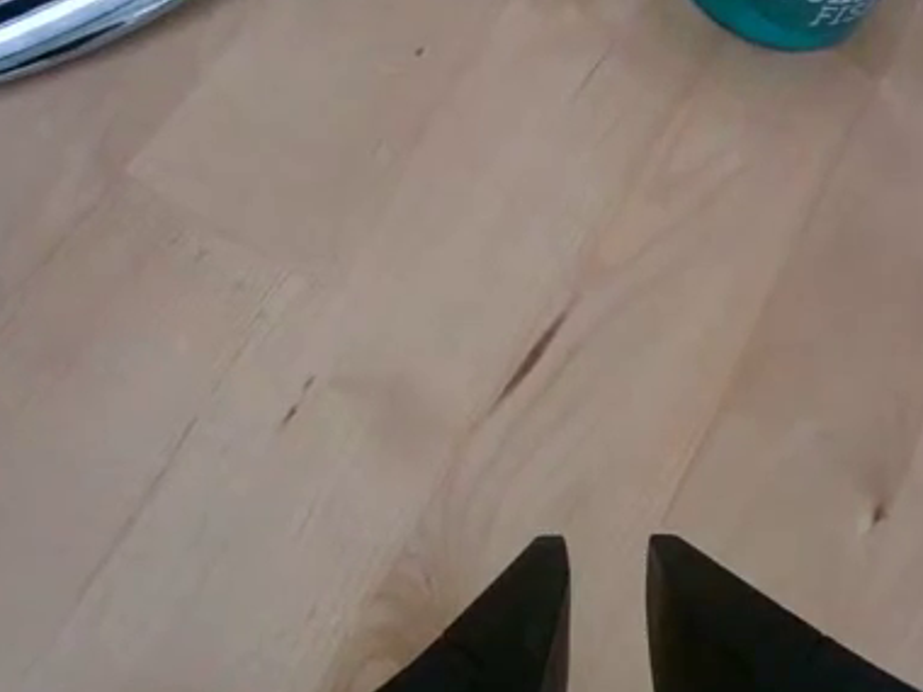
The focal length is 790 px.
### Determine if the end effector, advanced 4 centimetres along its pointing direction, would still be short of the shiny utensil handle @ [32, 23].
yes

### Relative to my fingertips, how far to the side is the shiny utensil handle @ [32, 23]? No need to be exact.
12 centimetres left

